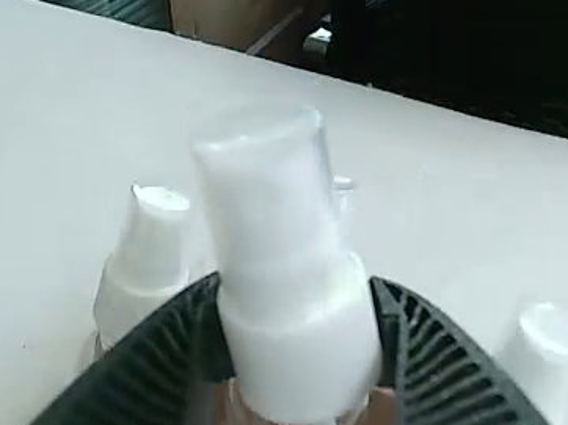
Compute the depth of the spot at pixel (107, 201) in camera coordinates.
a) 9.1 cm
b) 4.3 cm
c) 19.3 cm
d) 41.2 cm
d) 41.2 cm
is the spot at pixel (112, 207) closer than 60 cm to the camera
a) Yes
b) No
a) Yes
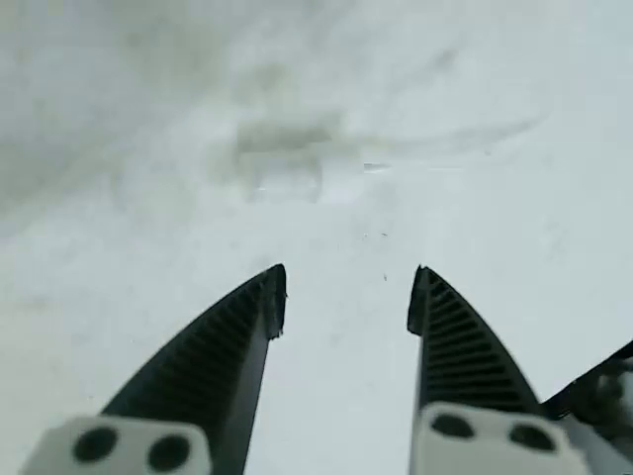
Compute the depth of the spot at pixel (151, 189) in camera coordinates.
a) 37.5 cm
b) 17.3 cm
b) 17.3 cm
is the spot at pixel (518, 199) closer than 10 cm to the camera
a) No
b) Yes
a) No
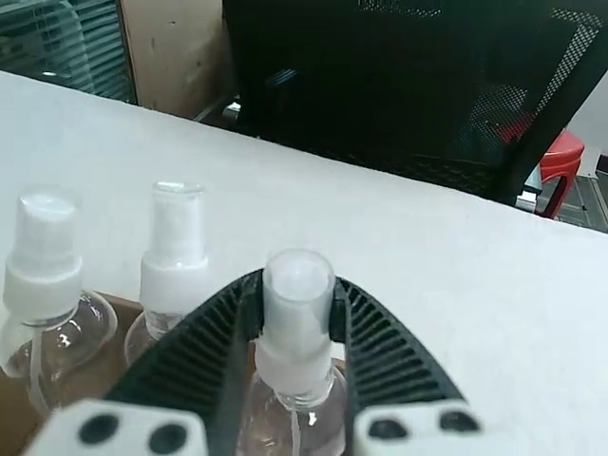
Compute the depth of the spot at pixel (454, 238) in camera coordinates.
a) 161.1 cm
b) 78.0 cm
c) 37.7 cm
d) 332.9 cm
c) 37.7 cm
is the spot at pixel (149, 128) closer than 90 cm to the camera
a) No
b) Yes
b) Yes
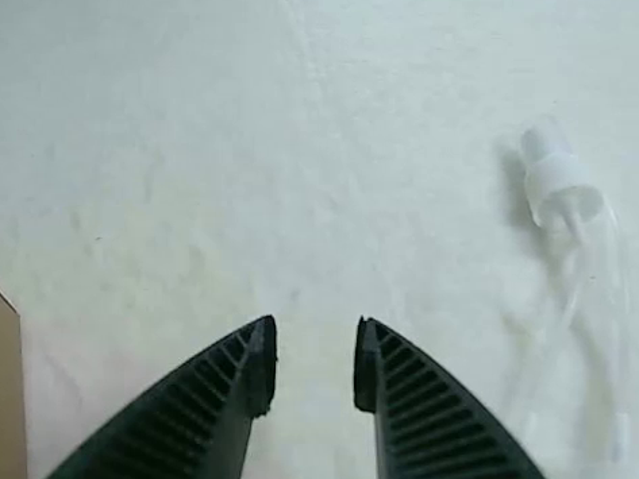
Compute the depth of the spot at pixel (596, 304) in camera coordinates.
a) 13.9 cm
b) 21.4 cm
b) 21.4 cm
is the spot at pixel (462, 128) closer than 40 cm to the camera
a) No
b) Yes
b) Yes
